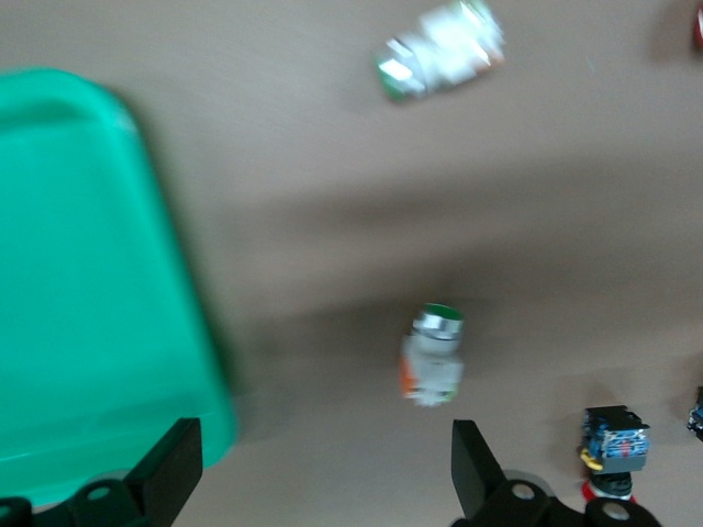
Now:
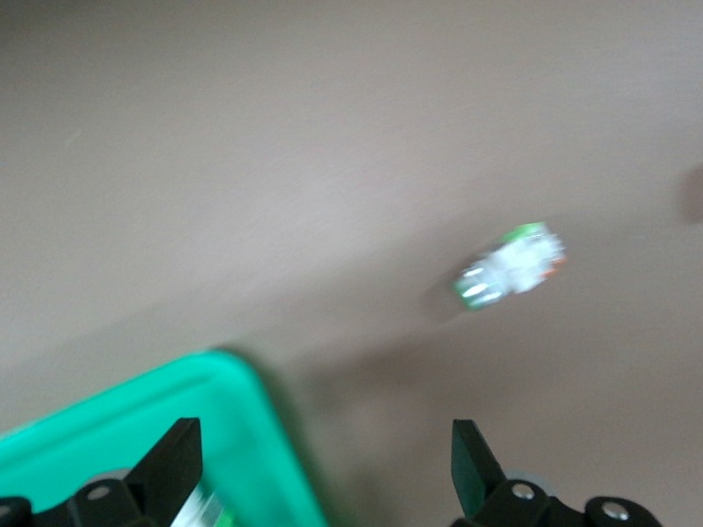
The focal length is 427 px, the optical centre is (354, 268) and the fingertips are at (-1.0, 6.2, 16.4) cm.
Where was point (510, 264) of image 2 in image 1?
[443, 44]
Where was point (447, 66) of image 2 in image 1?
out of view
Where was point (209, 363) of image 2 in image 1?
[77, 90]
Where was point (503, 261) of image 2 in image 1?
[436, 39]
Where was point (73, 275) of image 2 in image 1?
out of view
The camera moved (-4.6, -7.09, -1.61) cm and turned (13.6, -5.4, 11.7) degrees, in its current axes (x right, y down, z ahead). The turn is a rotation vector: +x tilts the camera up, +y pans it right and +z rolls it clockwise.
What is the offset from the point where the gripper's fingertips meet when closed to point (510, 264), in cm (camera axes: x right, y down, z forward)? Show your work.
In image 1: (443, 44)
Lens distortion: small
Without the rotation = (443, 44) rotated by (-13.6, 5.4, -11.7) degrees = (441, 142)
Disparity in y = 142 - 264 = -122 px
Pixels from centre = 142 - 268 = -126 px
Depth = (focal length × move down - pixels from centre × move ahead) / disparity = (427 × (-7.09) - (-126) × (-1.61)) / (-122) = (-3027.43 - 202.86) / (-122) = -3230.29 / (-122) = 26.5 cm
Right of the camera = (x - centre x) × depth / focal length = (510 - 354) × 26.5 / 427 = 9.7 cm
Down from the camera = (y - centre y) × depth / focal length = (264 - 268) × 26.5 / 427 = -0.2 cm
Offset = (right, down, depth) - fingertips = (9.7, -0.2, 26.5) - (-1.0, 6.2, 16.4) = (10.7, -6.4, 10.1) cm
Would closing now pinch that exact spot? no
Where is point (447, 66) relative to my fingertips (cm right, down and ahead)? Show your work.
In image 1: out of view, so can't triangulate
Depth by eye ≈ 27.1 cm
Right of the camera = (x - centre x) × depth / focal length = (447 - 354) × 27.1 / 427 = 5.9 cm
Down from the camera = (y - centre y) × depth / focal length = (66 - 268) × 27.1 / 427 = -12.8 cm
Offset = (right, down, depth) - fingertips = (5.9, -12.8, 27.1) - (-1.0, 6.2, 16.4) = (6.9, -19.0, 10.7) cm
Would closing now pinch that exact spot? no
